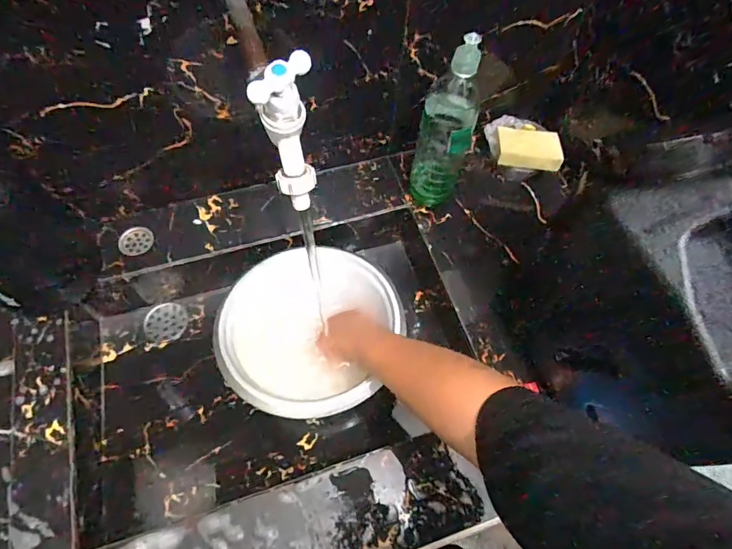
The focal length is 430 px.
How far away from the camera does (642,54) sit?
0.57 metres

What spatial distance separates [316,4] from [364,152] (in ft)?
0.84

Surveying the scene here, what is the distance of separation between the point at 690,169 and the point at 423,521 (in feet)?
1.49

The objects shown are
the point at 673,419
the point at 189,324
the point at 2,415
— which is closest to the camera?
the point at 673,419

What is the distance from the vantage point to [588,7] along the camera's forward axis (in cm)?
62.6

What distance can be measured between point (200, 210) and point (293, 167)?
406mm

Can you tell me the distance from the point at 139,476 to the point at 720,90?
87.0 centimetres

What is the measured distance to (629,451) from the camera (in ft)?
1.48

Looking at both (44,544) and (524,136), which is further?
(524,136)

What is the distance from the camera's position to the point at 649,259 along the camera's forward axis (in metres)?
0.36

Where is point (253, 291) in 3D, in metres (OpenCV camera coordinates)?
(-0.160, 0.024, 0.618)

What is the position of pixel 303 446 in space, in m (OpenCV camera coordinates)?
(-0.090, 0.247, 0.623)

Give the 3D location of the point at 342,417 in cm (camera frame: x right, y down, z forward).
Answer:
(-3.5, 20.9, 63.2)

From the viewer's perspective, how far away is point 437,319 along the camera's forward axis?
742 mm

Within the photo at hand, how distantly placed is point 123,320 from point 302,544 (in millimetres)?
468

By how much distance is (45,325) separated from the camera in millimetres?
596

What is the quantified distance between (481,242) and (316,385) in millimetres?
344

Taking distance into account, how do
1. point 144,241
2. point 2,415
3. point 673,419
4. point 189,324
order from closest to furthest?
point 673,419
point 2,415
point 144,241
point 189,324

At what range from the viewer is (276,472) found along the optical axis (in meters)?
0.61

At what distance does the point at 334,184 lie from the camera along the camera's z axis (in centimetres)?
71.8

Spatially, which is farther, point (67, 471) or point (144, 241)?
point (144, 241)

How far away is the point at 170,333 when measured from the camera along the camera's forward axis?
0.72 metres

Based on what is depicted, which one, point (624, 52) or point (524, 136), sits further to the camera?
point (524, 136)
